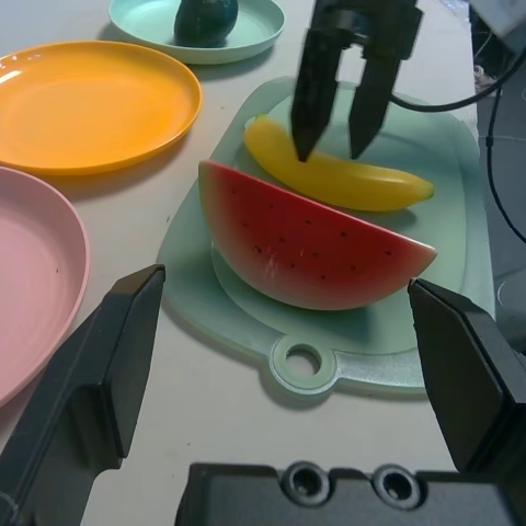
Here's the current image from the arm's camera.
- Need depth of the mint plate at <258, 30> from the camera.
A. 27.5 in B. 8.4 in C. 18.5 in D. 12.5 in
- C
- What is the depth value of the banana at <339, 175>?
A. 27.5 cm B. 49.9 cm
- A
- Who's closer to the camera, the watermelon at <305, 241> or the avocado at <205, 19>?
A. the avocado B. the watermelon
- B
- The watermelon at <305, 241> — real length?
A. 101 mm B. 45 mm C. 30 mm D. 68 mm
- A
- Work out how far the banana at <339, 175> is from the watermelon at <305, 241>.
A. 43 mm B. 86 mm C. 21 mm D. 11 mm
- B
